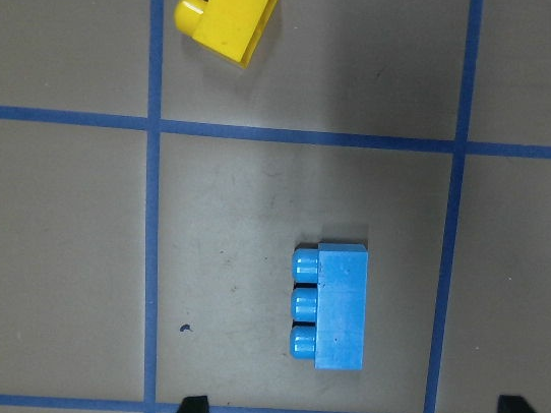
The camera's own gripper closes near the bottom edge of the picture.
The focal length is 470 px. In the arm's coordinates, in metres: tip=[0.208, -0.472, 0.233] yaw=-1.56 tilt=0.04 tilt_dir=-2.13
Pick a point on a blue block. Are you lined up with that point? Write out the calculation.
Blue block: at (329, 302)
Where the gripper would land: (328, 274)
Error right in the image: about 0.001 m
Error up in the image: about -0.022 m
Image right, in the arm's axes = (cos(yaw), sin(yaw)) = (cos(-1.56), sin(-1.56)) = (0.011, -1.000)
Image up, in the arm's axes = (-sin(yaw), cos(yaw)) = (1.000, 0.011)
Move = error right * image right + error up * image up = 0.001 * (0.011, -1.000) + (-0.022) * (1.000, 0.011) = (-0.022, -0.001) m
Target = tip + move = (0.208, -0.472) + (-0.022, -0.001) = (0.186, -0.473) m
Length of the move = sqrt((-0.022)^2 + (-0.001)^2) = 0.022 m
Lined up (within 0.02 m)? 0.022 >= 0.02, so no
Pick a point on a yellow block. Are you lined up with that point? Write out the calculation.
Yellow block: at (228, 23)
Where the gripper would land: (328, 274)
Error right in the image: about -0.065 m
Error up in the image: about 0.179 m
Image right, in the arm's axes = (cos(yaw), sin(yaw)) = (cos(-1.56), sin(-1.56)) = (0.011, -1.000)
Image up, in the arm's axes = (-sin(yaw), cos(yaw)) = (1.000, 0.011)
Move = error right * image right + error up * image up = -0.065 * (0.011, -1.000) + 0.179 * (1.000, 0.011) = (0.178, 0.067) m
Target = tip + move = (0.208, -0.472) + (0.178, 0.067) = (0.386, -0.405) m
Length of the move = sqrt(0.178^2 + 0.067^2) = 0.190 m
Lined up (within 0.02 m)? 0.190 >= 0.02, so no
